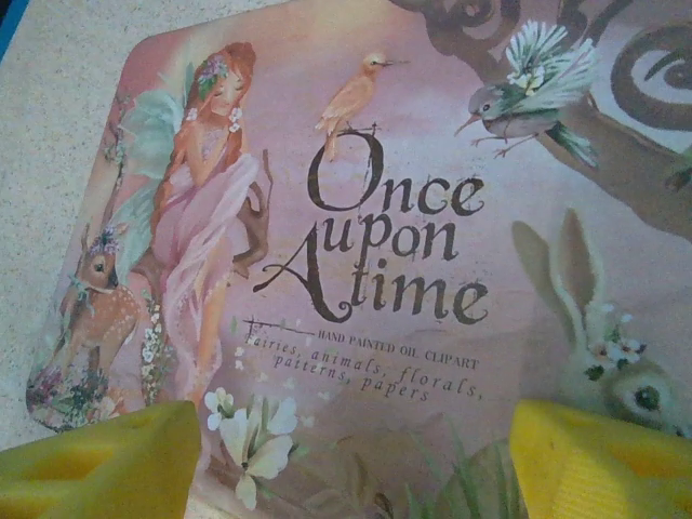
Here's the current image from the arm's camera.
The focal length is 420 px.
Taking 26 cm as the threshold, is point (559, 133) beyond it from the camera? Reply YES or NO. NO
Could you figure out which of point (587, 198) and point (377, 181) is farther away? point (377, 181)
Given 7 cm, is point (173, 360) nearer the camera than that? Reply YES or NO. NO
Range to point (555, 320)? In cm, please. Digits only. 9.6
Estimate the camera's range to point (84, 185). In cm, please. Digits only. 35.1
What depth would a depth sensor at the camera report for point (76, 285)? In cm, please. Digits only. 18.0
Not the pixel distance, the real one: how far is point (559, 133) from point (173, 360)? In cm, please. Digits only. 13.7
